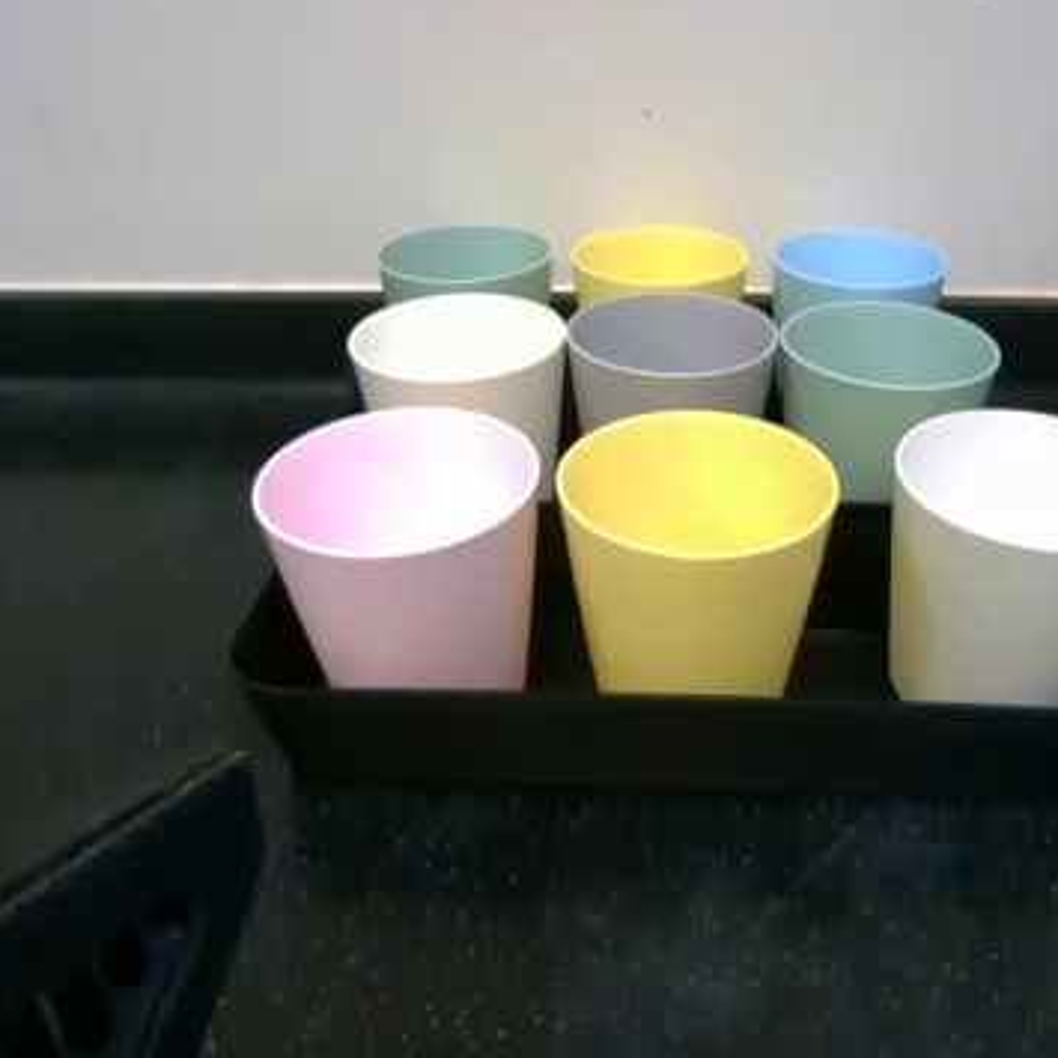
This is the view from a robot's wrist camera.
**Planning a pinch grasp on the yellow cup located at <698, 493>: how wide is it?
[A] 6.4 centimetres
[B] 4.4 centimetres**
A

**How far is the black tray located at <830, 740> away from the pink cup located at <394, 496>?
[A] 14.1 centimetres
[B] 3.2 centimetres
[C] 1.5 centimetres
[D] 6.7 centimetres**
A

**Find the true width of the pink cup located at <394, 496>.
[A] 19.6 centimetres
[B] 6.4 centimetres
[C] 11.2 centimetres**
B

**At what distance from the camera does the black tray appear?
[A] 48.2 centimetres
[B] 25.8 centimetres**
B

